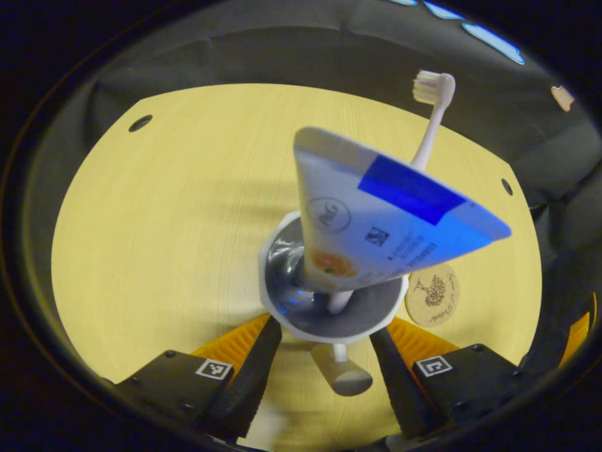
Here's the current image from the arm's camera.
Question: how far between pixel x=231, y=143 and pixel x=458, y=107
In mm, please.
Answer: Just about 519 millimetres.

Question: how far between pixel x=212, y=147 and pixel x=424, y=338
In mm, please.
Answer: Just about 356 millimetres.

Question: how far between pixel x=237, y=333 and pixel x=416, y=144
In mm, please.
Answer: Just about 448 millimetres.

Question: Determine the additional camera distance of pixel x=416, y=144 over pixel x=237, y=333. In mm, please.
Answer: 219 millimetres more distance.

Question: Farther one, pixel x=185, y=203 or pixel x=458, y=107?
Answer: My answer is pixel x=458, y=107.

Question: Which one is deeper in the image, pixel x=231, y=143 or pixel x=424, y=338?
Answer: Pixel x=231, y=143 is further away.

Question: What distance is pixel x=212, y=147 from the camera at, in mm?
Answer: About 271 millimetres.

